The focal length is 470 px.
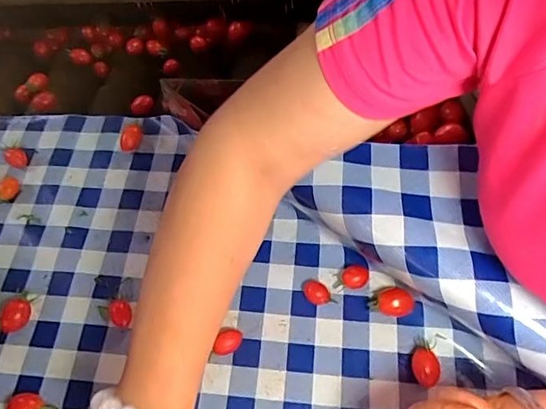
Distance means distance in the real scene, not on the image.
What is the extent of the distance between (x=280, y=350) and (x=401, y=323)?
0.12 m

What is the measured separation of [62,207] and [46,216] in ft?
0.06

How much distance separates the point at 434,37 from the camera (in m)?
0.22

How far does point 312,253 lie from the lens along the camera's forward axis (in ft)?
1.56

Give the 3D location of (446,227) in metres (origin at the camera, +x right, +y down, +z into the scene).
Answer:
(0.137, 0.018, 0.371)

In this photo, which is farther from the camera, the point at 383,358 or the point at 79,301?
the point at 79,301

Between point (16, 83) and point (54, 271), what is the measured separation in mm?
361

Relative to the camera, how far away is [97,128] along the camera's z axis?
566 millimetres

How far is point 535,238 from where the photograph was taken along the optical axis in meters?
0.27

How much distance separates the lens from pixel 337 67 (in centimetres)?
24.9

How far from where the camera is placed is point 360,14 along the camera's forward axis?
231 mm

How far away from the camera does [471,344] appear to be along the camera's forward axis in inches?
16.70

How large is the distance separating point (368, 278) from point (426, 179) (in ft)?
0.36

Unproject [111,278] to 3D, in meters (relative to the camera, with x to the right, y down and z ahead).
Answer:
(-0.164, 0.075, 0.481)

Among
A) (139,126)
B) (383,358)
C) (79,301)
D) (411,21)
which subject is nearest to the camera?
(411,21)

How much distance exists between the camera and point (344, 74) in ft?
0.82

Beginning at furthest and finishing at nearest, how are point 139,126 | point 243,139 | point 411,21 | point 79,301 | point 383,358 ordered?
point 139,126
point 79,301
point 383,358
point 243,139
point 411,21

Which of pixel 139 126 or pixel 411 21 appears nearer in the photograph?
pixel 411 21

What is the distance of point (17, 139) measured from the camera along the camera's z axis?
579 millimetres

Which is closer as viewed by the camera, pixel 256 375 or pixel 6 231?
pixel 256 375

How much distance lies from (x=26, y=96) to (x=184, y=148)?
311 millimetres

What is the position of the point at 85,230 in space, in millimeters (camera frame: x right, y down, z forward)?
(-201, 28, 506)

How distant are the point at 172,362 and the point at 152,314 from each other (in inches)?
1.29
